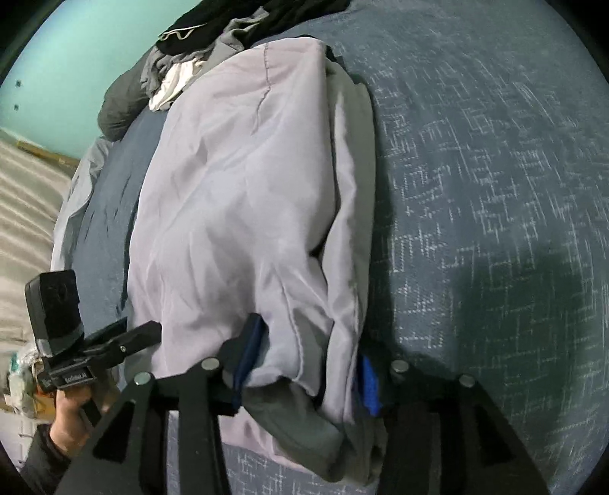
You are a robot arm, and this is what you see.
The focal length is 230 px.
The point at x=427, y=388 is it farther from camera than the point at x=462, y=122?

No.

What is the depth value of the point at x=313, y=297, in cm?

Approximately 9.5 centimetres.

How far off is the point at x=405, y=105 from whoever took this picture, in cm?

Approximately 12.3 centimetres.

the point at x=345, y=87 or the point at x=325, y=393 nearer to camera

The point at x=325, y=393.

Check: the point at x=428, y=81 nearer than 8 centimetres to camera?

No.

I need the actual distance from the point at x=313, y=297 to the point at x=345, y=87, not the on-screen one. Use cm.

Approximately 13.3 centimetres.

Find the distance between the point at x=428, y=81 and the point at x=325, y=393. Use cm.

Approximately 21.0 centimetres.

